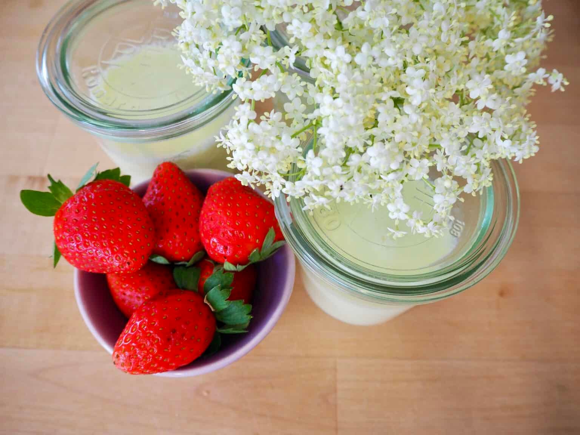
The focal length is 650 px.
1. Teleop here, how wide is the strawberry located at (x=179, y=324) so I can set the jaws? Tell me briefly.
Roughly 0.031m.
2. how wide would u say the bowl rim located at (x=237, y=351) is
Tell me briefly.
Approximately 0.093m.
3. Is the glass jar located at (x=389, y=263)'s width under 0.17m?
yes
